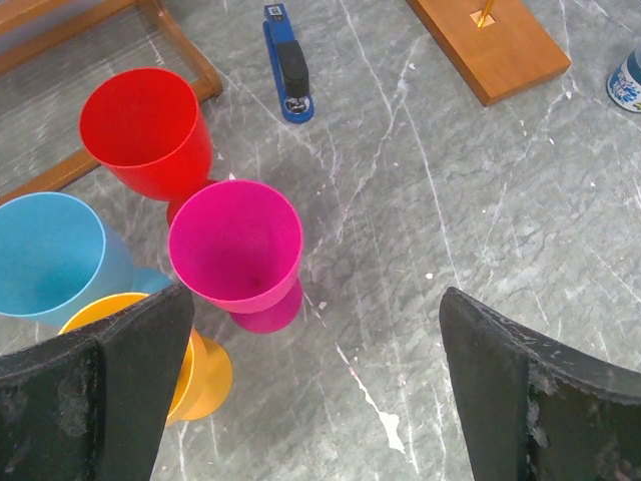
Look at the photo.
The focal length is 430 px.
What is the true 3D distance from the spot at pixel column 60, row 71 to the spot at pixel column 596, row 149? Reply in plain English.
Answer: Close to 0.635 m.
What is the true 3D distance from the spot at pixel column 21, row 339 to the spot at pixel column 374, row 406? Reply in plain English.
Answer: Close to 0.337 m.
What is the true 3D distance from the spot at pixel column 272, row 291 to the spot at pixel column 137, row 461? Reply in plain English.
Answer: Close to 0.170 m.
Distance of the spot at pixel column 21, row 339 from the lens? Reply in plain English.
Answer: Depth: 0.412 m.
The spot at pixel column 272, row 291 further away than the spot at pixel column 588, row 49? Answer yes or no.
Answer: No
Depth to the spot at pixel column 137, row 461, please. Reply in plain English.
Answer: About 0.110 m from the camera.
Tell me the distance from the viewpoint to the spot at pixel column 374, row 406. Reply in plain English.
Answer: The spot at pixel column 374, row 406 sits about 0.394 m away.
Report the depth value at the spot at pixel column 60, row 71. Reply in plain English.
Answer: Depth: 0.515 m.
